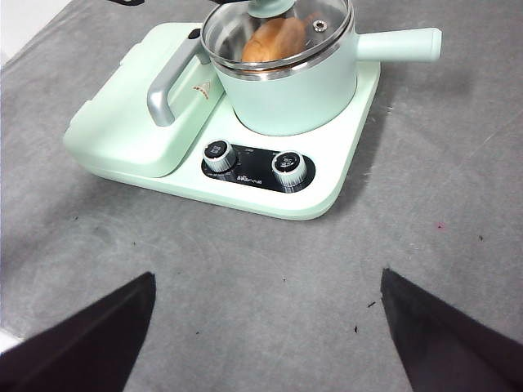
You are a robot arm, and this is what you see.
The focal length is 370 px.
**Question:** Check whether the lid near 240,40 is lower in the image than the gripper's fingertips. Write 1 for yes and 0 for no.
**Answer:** 0

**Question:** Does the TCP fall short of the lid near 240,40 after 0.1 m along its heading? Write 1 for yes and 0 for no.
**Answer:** 1

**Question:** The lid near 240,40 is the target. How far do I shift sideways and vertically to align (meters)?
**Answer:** 0.030 m to the left, 0.083 m up

